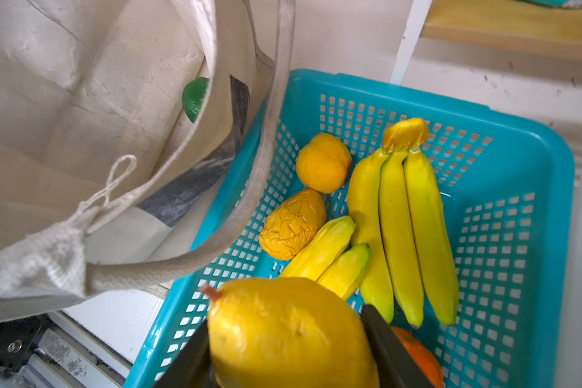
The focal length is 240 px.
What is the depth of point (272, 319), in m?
0.067
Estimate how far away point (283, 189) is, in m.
0.308
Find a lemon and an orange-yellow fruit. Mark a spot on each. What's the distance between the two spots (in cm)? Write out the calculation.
Lemon: at (290, 349), depth: about 6.3 cm
Orange-yellow fruit: at (323, 161), depth: about 26.5 cm
Gap across the image: about 7.0 cm
Depth gap = 26.5 - 6.3 = 20.2 cm
Straight-line distance = sqrt(gap across the image^2 + depth gap^2) = sqrt(7.0^2 + 20.2^2) = 21.4 cm
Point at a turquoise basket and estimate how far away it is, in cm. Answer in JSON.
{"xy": [502, 162], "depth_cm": 22.0}
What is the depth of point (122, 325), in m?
0.309
